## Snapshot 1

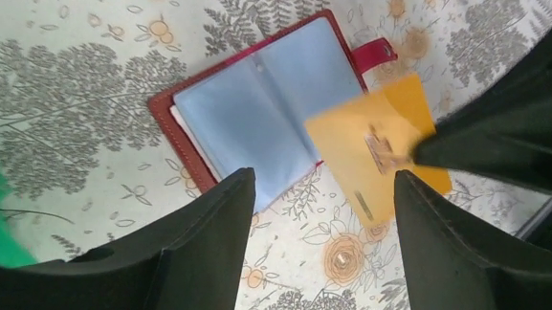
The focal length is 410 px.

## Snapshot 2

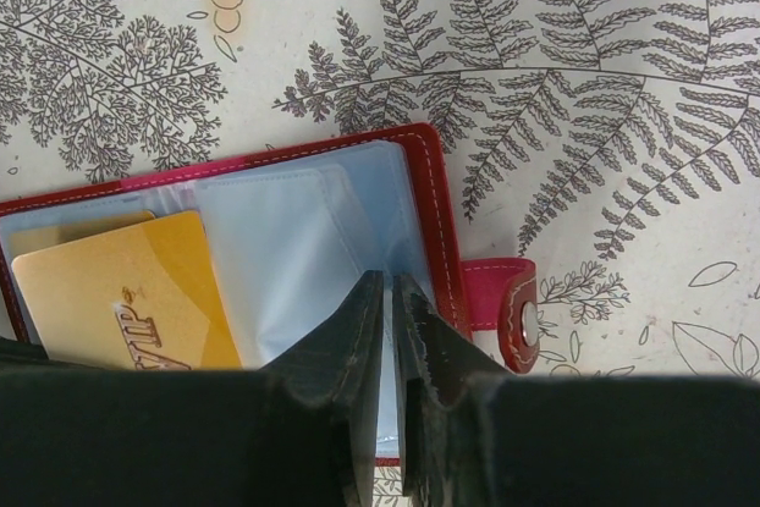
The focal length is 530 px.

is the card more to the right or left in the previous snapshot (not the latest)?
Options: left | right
right
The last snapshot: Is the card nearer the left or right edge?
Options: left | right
left
